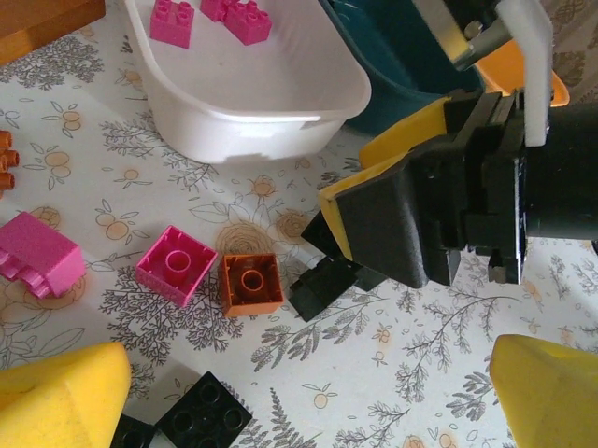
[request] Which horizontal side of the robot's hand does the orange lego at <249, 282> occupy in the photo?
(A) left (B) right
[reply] (A) left
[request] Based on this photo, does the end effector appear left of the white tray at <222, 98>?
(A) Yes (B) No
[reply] (B) No
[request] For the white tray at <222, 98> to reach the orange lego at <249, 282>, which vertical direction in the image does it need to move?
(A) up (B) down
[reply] (B) down
